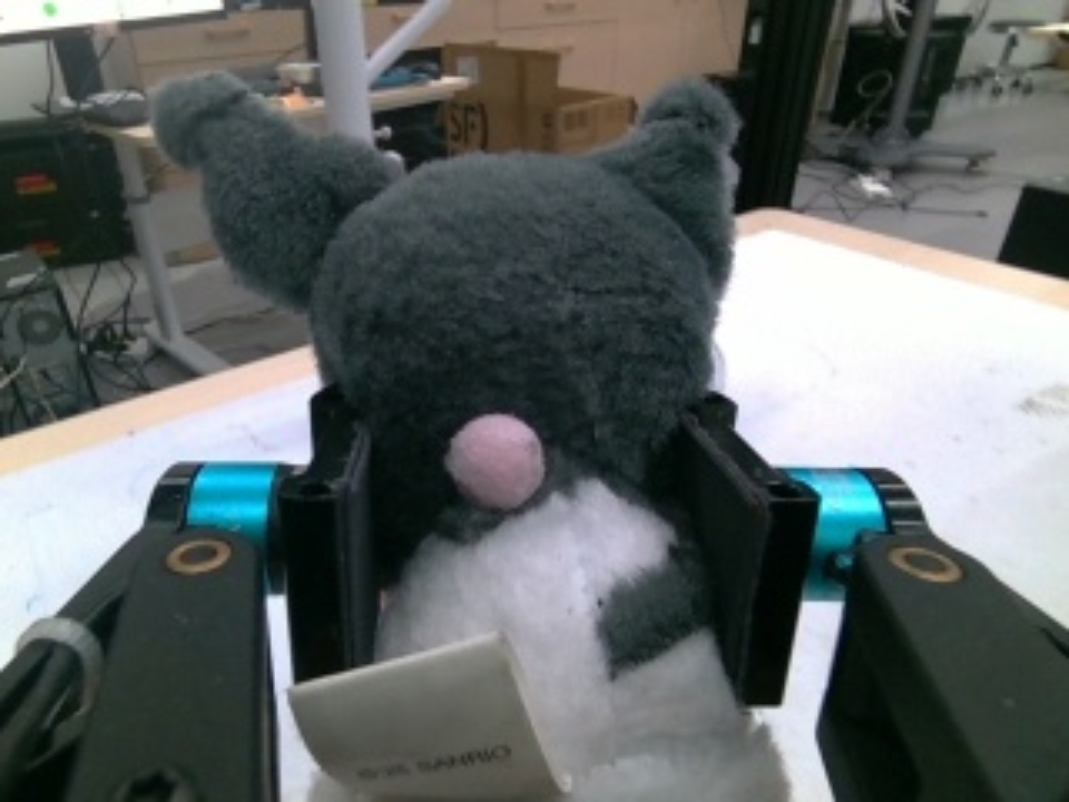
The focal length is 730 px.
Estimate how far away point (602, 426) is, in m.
0.087
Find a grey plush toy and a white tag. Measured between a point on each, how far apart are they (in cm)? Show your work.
Grey plush toy: pixel (506, 279), depth ≈ 8.5 cm
White tag: pixel (415, 723), depth ≈ 6.8 cm
Offset in the image plane ≈ 4.6 cm
Depth offset = 8.5 − 6.8 = 1.7 cm
Total distance = √(offset in the image plane² + depth offset²) = √(4.6² + 1.7²) = 4.9 cm
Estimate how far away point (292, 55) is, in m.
2.199
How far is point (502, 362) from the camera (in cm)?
8.5
